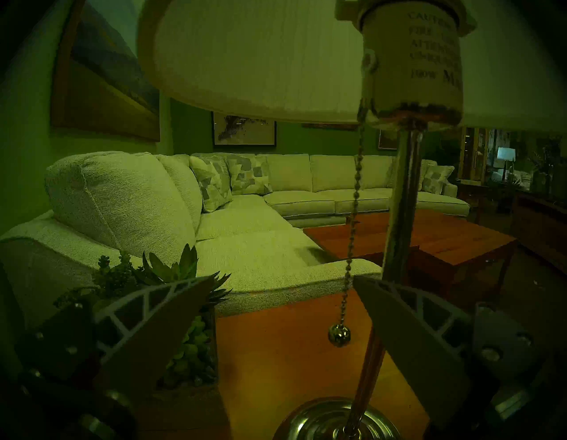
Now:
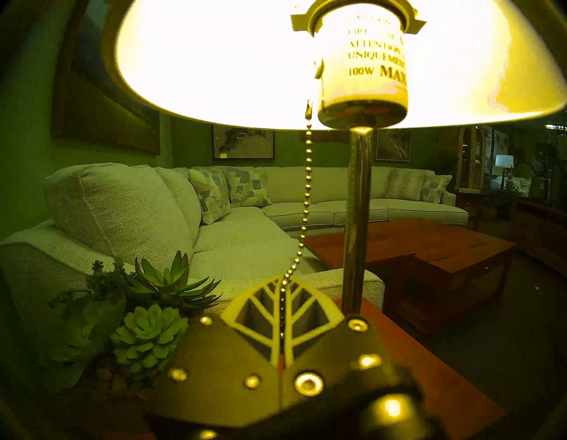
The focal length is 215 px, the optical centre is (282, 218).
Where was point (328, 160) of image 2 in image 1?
[331, 147]
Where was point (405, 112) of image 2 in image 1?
[459, 119]
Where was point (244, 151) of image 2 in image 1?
[245, 138]
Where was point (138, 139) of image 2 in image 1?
[138, 125]
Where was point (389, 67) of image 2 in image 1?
[451, 73]
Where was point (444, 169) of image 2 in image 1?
[446, 160]
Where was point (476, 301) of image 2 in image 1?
[475, 293]
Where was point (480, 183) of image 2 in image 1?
[481, 176]
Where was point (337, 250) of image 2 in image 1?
[343, 241]
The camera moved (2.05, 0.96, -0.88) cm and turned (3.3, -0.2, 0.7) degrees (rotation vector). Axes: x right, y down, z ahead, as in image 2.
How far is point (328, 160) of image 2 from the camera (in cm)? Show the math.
Match in image 1: (331, 147)
Lens distortion: small
With the camera's turn undone = (331, 147) rotated by (-3.3, 0.2, -0.7) degrees = (330, 160)
Parallax in x = 330 − 328 = 2 px, too small to triangulate
Depth ≈ 297.1 cm
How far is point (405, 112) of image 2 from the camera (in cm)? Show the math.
Match in image 1: (459, 119)
Lens distortion: too large to triangulate
Depth ≈ 9.1 cm
